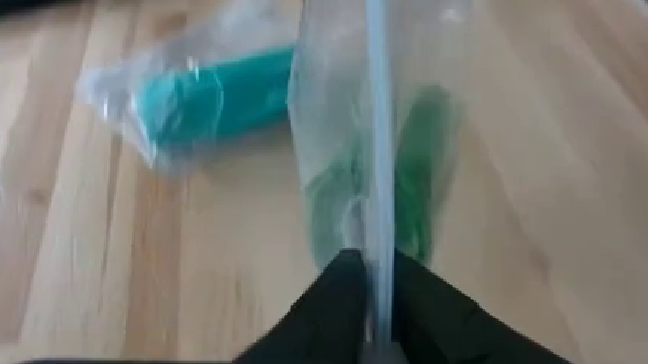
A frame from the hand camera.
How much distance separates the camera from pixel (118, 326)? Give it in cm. It's roughly 24.3 cm from the lens.
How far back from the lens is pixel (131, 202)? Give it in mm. The camera is 289 mm from pixel (131, 202).
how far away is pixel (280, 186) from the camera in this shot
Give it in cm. Somewhere near 27.9 cm.
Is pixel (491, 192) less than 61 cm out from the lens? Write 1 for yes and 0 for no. 1
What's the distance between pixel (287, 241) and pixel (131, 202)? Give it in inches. They're about 4.1 in apart.
